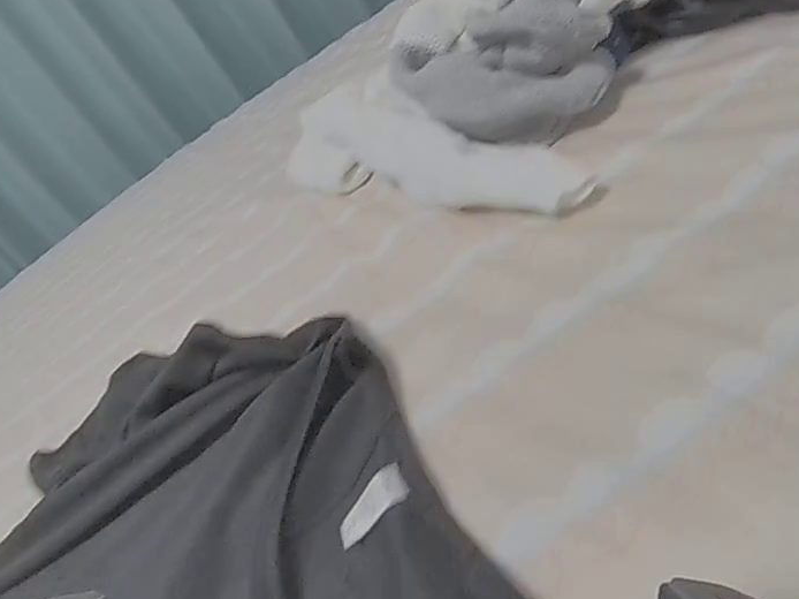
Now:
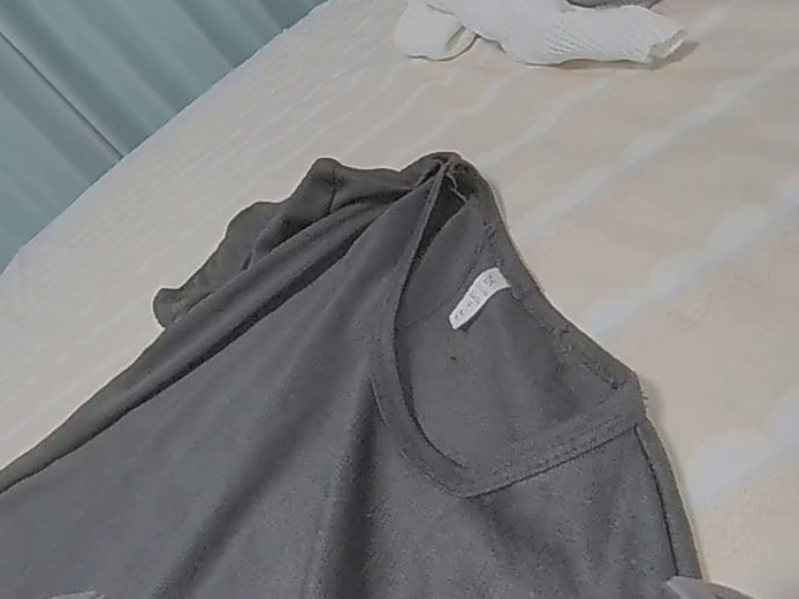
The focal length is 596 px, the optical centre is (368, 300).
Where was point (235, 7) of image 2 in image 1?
[136, 118]
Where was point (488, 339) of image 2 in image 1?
[386, 561]
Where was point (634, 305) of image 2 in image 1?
[552, 524]
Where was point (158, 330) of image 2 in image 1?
[33, 499]
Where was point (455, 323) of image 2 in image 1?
[347, 539]
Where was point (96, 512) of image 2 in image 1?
out of view
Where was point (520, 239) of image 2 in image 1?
[421, 428]
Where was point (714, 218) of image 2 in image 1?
[638, 411]
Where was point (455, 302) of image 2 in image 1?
[347, 509]
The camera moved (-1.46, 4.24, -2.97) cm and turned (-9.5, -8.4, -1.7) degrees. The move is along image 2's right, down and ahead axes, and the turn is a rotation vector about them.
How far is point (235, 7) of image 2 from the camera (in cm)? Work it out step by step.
In image 1: (136, 118)
Lens distortion: too large to triangulate
Estimated depth ~ 147.1 cm
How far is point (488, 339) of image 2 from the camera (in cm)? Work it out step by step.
In image 1: (386, 561)
Lens distortion: too large to triangulate
Estimated depth ~ 24.4 cm
